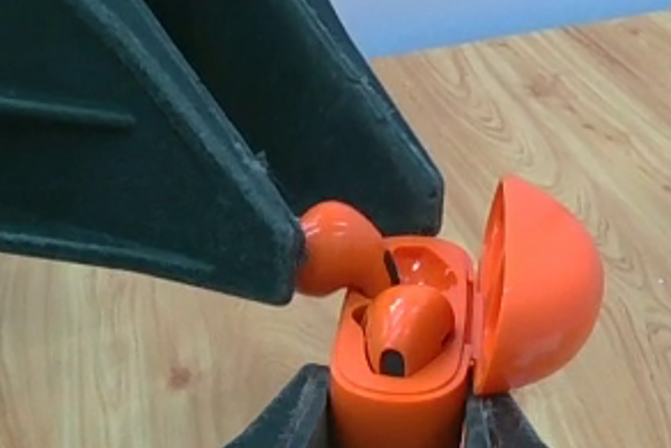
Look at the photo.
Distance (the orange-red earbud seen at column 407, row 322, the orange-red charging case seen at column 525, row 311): 1.8cm.
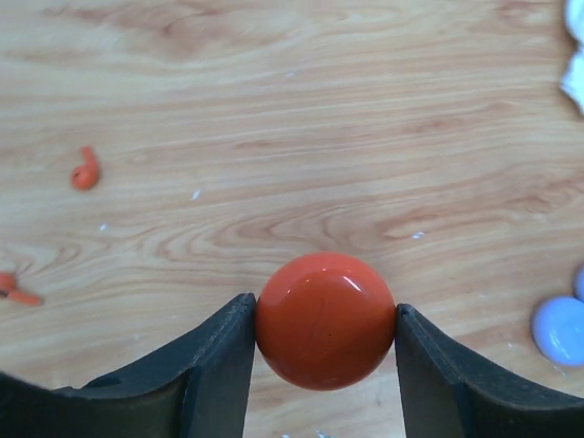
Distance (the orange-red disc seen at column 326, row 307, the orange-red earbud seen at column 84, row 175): 22.9cm.
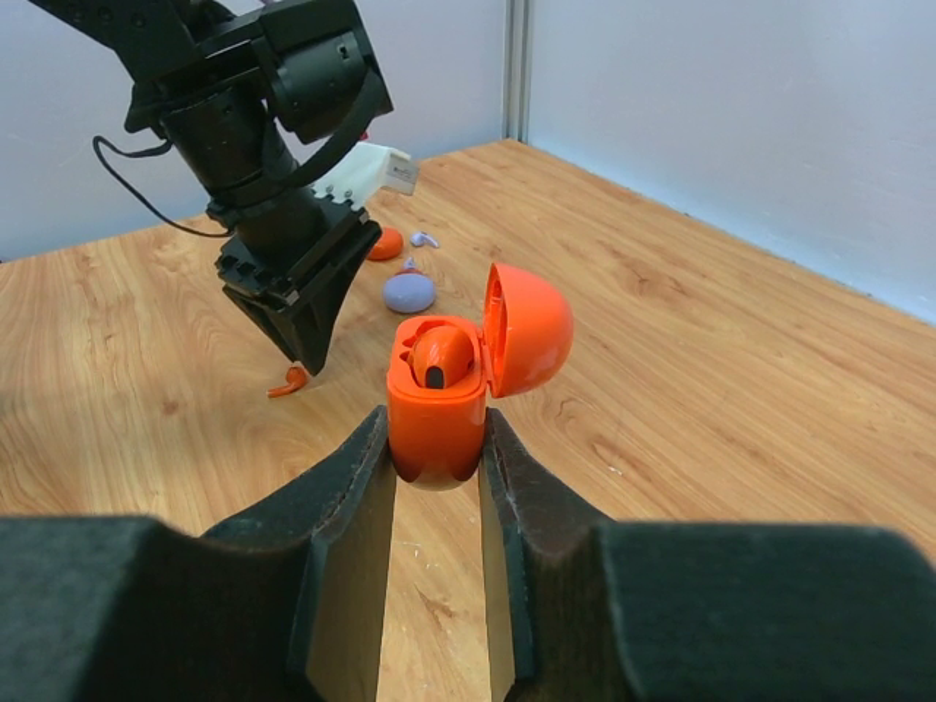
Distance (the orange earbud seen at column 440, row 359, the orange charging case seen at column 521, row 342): 1.6cm.
